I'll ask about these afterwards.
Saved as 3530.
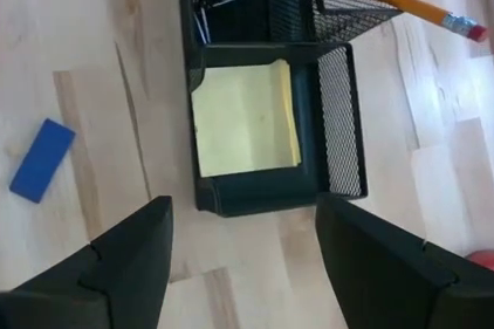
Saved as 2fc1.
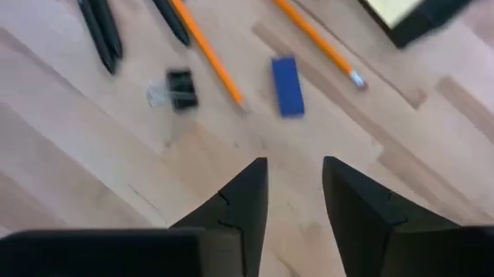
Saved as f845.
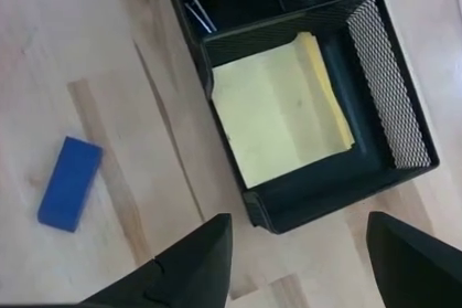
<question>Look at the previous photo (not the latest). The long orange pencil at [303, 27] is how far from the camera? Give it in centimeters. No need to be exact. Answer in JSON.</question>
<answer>{"result_cm": 24}</answer>
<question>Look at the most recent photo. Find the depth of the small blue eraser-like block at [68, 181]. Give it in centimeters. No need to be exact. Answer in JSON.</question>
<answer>{"result_cm": 20}</answer>
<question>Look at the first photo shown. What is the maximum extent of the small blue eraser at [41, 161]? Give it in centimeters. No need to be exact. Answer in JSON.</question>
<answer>{"result_cm": 5}</answer>
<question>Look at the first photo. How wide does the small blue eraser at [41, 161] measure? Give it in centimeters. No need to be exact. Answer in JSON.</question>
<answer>{"result_cm": 2}</answer>
